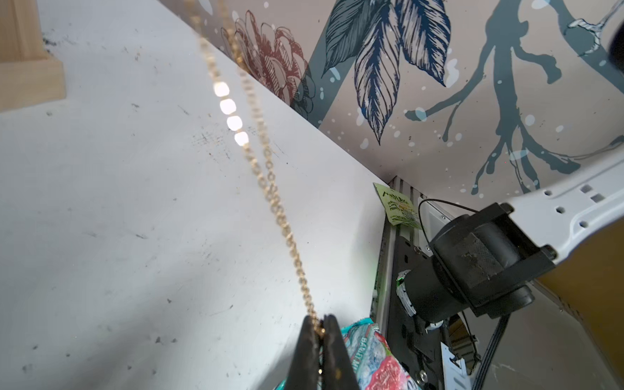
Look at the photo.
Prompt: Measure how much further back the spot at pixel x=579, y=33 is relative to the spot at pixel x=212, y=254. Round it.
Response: about 5 inches

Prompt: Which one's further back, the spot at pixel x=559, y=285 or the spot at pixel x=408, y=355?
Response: the spot at pixel x=559, y=285

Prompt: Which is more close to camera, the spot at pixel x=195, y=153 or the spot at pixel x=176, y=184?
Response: the spot at pixel x=176, y=184

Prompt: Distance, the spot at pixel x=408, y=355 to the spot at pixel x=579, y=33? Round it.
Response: about 20 inches

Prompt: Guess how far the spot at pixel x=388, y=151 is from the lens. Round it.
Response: about 22 inches

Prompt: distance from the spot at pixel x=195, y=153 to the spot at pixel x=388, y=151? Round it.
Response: about 16 inches

